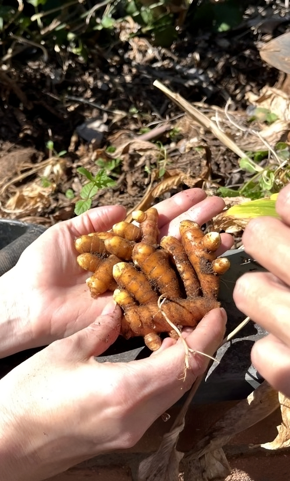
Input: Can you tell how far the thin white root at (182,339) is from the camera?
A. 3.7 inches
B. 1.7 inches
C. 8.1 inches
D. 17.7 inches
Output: D.
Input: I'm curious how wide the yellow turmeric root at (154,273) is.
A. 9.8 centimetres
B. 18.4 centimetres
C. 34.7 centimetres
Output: A.
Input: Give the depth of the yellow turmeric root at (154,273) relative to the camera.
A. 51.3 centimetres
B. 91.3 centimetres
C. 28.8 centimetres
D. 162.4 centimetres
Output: A.
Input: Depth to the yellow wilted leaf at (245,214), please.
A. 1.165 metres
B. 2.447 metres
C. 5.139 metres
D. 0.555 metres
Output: D.
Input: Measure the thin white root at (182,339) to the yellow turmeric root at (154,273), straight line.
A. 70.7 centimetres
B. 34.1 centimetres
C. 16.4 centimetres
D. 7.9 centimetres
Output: D.
